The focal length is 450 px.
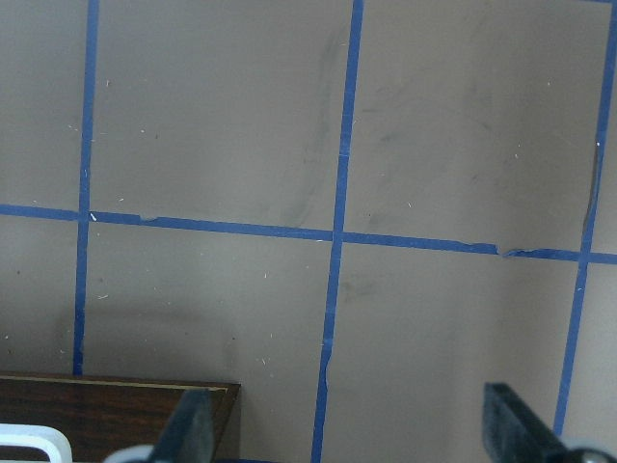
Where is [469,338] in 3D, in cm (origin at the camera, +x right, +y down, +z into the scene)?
(15.6, 10.2, 43.6)

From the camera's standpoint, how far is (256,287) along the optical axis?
1.421 ft

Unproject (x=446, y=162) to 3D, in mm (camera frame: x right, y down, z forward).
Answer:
(129, -66, 420)

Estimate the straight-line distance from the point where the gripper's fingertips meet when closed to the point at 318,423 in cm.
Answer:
31.4

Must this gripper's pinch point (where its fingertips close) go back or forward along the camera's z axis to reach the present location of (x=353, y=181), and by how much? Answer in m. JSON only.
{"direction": "forward", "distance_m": 0.262}

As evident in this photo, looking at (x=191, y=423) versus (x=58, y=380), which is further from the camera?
(x=58, y=380)

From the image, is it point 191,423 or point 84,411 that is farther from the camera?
point 84,411

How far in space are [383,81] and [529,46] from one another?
137mm

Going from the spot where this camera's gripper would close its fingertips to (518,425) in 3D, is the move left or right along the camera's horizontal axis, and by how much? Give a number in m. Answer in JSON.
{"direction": "right", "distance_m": 0.044}

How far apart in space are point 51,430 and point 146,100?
0.285 meters

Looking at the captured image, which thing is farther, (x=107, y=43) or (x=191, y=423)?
(x=107, y=43)

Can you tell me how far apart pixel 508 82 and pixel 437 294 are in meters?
0.208

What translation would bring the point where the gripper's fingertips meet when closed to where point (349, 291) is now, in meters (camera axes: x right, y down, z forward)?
(0.026, -0.001, 0.272)

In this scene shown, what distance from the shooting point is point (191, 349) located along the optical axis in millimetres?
439

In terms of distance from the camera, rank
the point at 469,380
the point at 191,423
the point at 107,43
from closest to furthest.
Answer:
the point at 191,423
the point at 107,43
the point at 469,380

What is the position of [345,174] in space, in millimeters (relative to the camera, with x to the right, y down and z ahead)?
(34, -56, 422)

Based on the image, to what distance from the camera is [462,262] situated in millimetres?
429

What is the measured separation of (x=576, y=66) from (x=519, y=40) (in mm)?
58

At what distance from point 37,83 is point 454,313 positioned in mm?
451

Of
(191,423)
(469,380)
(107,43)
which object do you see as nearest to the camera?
(191,423)

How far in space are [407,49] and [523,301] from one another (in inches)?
10.36

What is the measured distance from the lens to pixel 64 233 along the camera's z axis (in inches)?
16.91

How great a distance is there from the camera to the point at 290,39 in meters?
0.410

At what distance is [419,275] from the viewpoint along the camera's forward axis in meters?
0.430

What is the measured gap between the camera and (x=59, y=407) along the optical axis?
1.388 ft

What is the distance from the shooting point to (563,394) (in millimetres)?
441

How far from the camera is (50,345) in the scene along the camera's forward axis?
0.440m
